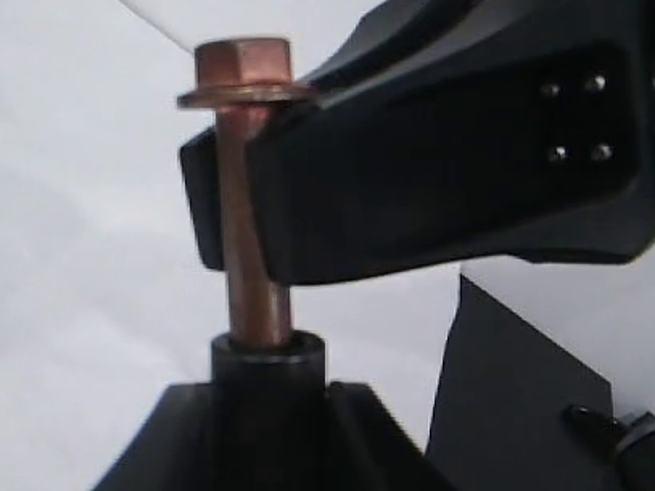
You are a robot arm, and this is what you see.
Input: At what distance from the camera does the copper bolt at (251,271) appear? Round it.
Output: approximately 11cm
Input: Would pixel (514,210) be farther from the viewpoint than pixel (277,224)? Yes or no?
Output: yes
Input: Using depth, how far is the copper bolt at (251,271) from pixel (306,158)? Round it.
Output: approximately 2cm
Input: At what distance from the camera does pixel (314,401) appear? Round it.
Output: approximately 11cm
